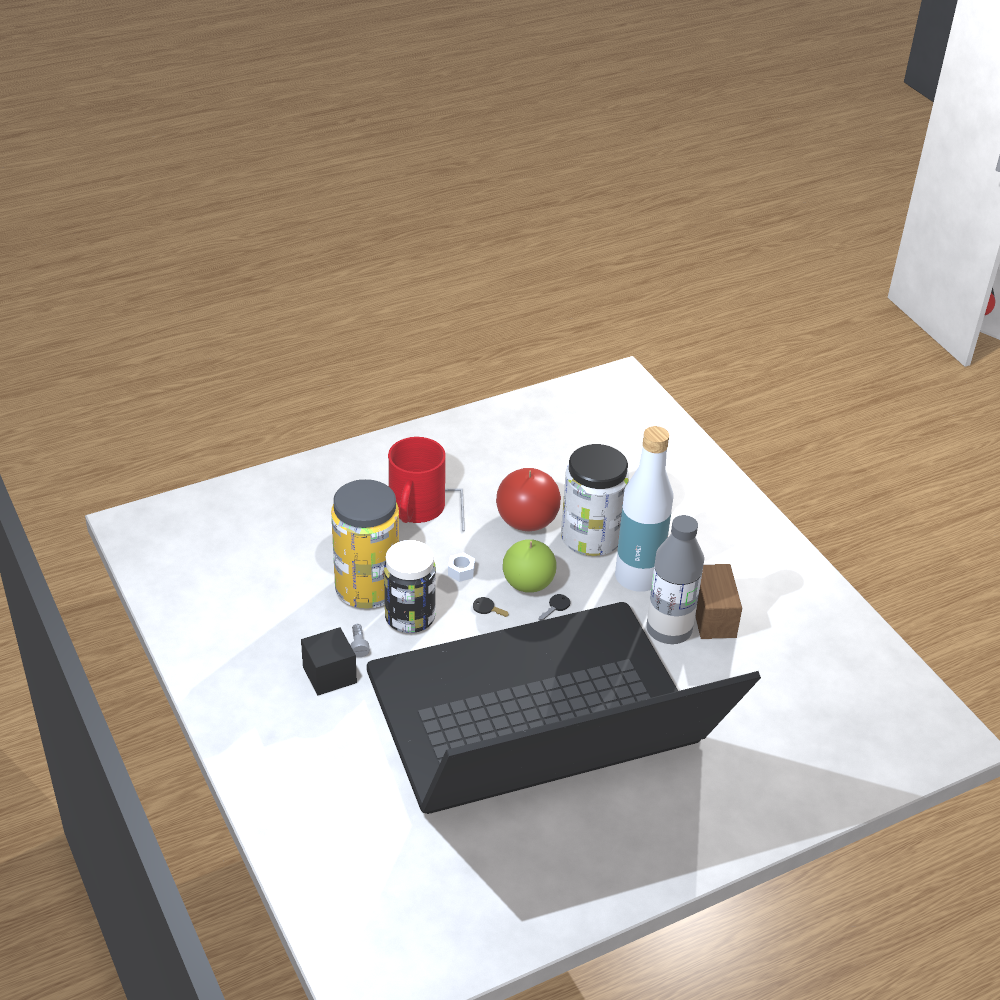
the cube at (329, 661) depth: 1.81 m
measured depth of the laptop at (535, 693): 1.83 m
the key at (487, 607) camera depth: 1.94 m
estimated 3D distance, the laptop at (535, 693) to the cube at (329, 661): 0.24 m
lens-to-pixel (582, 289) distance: 3.60 m
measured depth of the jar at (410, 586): 1.85 m
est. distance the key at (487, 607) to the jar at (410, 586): 0.13 m
